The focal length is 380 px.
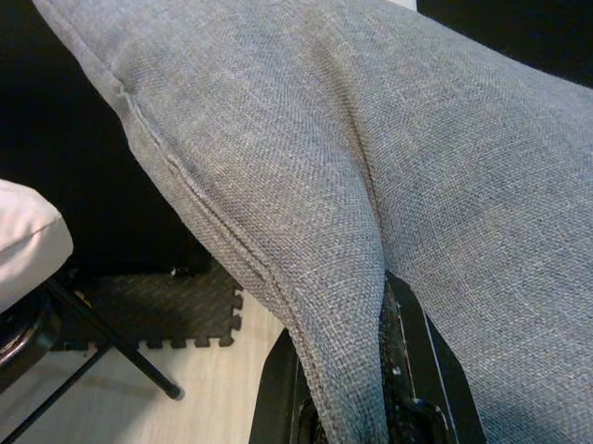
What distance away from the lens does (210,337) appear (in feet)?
2.782

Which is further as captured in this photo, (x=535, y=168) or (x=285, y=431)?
(x=535, y=168)

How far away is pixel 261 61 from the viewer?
5.01 inches

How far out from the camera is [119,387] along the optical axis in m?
0.840

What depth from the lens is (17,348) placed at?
446mm

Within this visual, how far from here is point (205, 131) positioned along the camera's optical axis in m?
0.113

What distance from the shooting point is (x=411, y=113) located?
0.396 ft

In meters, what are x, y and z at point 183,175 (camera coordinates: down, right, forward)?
(-0.013, -0.032, 0.109)

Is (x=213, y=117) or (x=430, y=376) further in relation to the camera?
(x=213, y=117)

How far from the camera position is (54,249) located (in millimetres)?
454

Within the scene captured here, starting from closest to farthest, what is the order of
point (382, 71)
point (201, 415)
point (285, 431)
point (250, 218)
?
1. point (285, 431)
2. point (250, 218)
3. point (382, 71)
4. point (201, 415)

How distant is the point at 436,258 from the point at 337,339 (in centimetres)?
5.2

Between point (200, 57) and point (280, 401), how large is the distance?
4.62 inches

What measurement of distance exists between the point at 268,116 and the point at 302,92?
0.051 ft

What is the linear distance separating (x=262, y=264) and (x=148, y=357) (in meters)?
0.888

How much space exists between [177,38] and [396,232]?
108mm

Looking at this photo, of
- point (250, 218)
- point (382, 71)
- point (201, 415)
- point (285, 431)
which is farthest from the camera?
point (201, 415)

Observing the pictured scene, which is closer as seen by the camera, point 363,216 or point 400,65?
point 363,216

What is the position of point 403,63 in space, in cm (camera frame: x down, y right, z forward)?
(-5.3, 3.6, 12.8)

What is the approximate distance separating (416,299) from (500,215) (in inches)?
1.79

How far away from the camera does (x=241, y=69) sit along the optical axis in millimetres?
126

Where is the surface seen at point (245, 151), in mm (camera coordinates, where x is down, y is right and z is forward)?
(-19, -14, 102)

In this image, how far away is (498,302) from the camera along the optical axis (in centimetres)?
9.7
